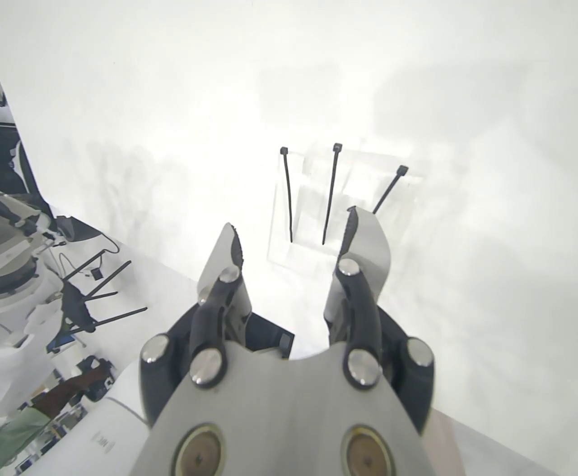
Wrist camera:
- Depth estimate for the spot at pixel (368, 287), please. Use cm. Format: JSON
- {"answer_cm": 7.8}
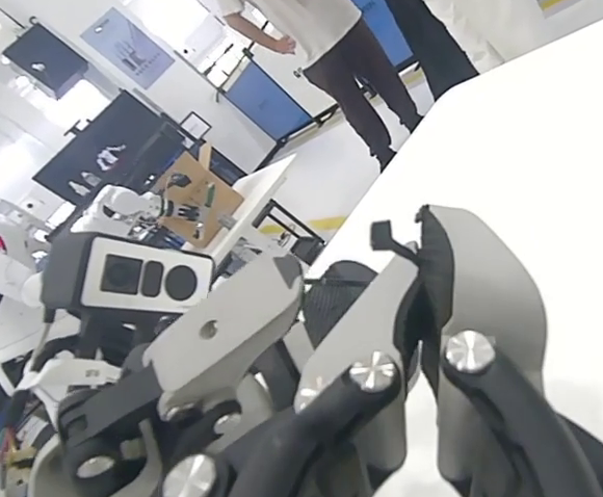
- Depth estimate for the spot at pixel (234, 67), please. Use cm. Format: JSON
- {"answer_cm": 471.1}
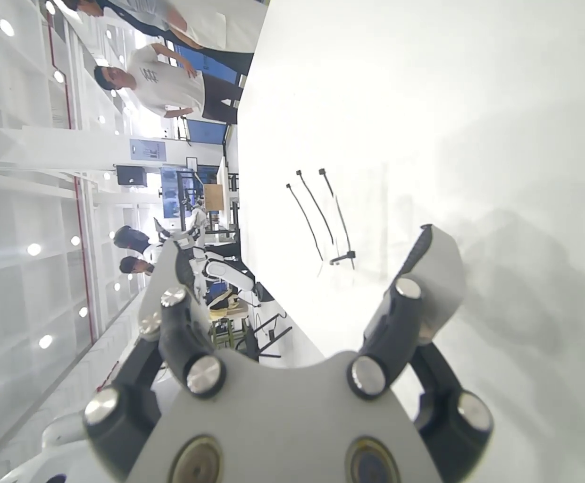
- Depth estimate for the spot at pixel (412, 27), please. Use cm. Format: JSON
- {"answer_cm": 13.0}
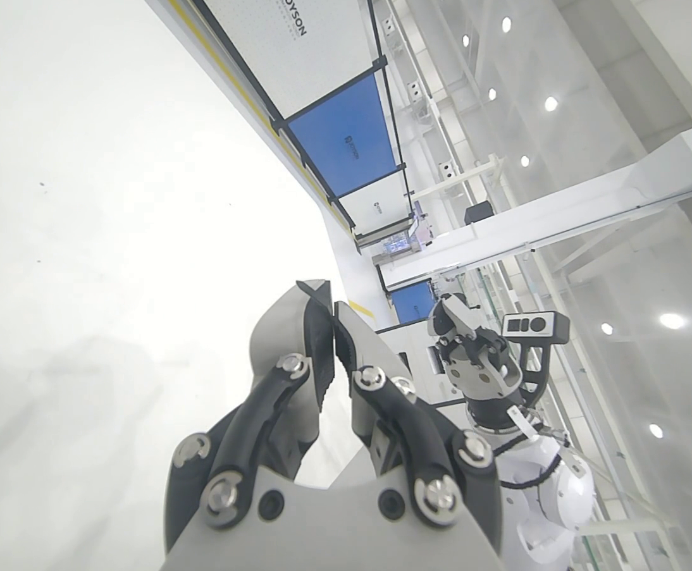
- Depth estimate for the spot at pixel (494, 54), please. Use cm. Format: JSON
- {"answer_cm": 412.7}
